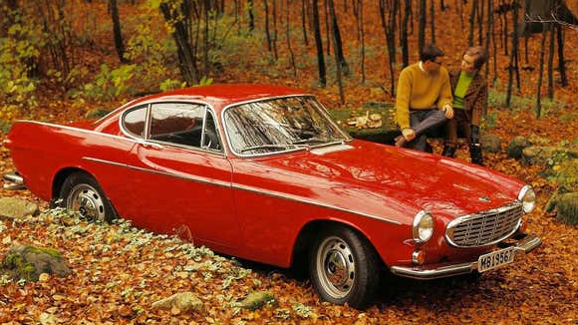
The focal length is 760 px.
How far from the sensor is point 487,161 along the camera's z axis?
11.6m

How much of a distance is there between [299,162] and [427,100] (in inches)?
125

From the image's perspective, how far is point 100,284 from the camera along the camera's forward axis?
6.01m

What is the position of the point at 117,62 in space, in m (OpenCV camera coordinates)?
(-4.42, -2.57, 19.48)

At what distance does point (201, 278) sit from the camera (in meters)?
6.30

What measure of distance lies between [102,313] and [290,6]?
2248 centimetres

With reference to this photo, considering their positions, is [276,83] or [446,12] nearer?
[276,83]

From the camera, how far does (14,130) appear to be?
850 cm

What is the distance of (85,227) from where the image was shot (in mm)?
7418

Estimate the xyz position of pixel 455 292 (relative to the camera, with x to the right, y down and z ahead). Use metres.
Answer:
(1.47, 1.15, 6.72)

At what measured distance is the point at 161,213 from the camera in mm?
7148

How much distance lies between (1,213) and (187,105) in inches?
89.9

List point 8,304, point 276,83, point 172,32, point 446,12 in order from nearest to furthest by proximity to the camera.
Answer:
1. point 8,304
2. point 172,32
3. point 276,83
4. point 446,12

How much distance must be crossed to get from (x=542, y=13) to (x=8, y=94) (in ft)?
45.6

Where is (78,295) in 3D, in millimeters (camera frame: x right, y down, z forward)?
(-1601, 1010, 5765)

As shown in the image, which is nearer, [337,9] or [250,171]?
[250,171]

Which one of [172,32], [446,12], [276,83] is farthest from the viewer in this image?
[446,12]

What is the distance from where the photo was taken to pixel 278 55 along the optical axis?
20755 millimetres

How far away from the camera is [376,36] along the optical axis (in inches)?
920

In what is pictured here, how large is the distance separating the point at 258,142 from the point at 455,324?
7.51 ft

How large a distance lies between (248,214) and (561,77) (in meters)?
14.2

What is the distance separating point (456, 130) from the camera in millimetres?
9685

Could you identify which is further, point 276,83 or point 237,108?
point 276,83
